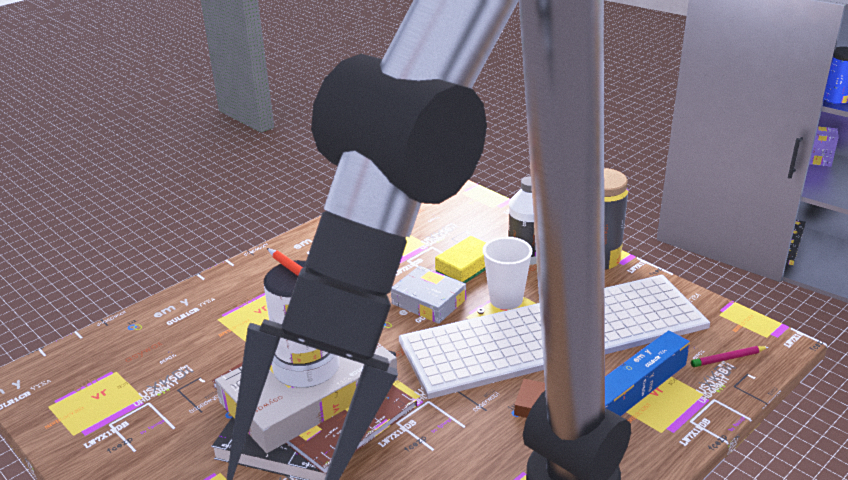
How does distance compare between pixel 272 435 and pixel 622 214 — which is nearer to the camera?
pixel 272 435

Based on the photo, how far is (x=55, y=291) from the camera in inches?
101.01

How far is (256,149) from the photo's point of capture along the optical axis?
330.7 cm

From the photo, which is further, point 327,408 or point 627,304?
point 627,304

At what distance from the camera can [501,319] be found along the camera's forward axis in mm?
1298

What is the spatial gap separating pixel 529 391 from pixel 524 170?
2.006 metres

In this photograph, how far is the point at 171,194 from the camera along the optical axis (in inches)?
119.43

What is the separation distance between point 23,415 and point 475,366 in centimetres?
60.8

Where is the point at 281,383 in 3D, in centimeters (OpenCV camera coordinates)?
(-17.9, 18.0, 111.0)

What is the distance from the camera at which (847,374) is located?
2.173 meters

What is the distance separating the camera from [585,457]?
0.945 meters

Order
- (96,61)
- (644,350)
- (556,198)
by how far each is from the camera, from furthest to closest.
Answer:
(96,61) > (644,350) > (556,198)

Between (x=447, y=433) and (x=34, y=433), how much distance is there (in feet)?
1.762

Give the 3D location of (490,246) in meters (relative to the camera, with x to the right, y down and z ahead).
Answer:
(0.101, 0.010, 1.340)

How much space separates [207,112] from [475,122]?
3168 millimetres

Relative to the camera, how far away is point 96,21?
4.620 metres

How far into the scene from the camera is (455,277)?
1.400 meters
